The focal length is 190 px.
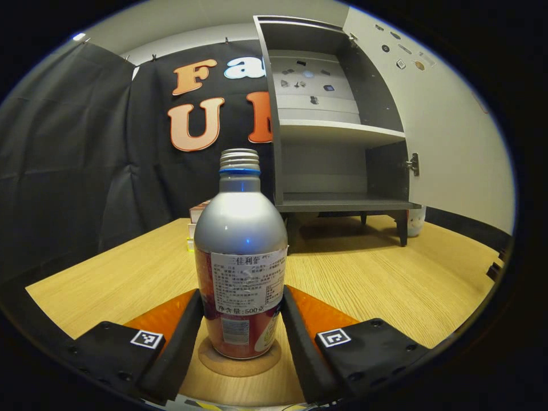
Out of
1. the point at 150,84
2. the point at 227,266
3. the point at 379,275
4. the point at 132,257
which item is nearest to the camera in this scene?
the point at 227,266

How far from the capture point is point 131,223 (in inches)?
28.95

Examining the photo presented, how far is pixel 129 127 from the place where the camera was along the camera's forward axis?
68.2 centimetres

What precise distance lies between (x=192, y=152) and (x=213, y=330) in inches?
34.50

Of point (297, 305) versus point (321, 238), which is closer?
point (297, 305)

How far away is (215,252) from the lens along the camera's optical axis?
0.091m

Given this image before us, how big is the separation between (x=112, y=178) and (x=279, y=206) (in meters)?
0.850

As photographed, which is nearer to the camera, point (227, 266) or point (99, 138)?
point (227, 266)

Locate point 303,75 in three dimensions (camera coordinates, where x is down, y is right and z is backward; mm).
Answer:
(-658, 172, -616)

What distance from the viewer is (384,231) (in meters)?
0.555

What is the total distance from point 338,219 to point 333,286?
1.632 feet

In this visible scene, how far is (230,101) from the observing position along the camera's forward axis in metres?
0.756

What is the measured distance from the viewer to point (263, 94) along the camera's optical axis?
735mm

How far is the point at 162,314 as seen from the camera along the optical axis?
0.257 ft

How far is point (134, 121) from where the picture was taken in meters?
0.695

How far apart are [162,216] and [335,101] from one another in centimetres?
108.2

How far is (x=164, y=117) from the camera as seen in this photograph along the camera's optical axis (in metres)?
0.757

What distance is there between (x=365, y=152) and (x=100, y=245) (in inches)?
48.75

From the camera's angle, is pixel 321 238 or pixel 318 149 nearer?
pixel 321 238

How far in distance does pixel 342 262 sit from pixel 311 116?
60.0 cm

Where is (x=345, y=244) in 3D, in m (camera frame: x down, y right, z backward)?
(0.119, 0.204, -0.474)

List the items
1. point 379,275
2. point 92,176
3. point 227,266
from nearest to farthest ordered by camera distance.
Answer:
point 227,266 → point 379,275 → point 92,176

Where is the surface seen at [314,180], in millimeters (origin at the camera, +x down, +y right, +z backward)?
(-99, 148, -637)
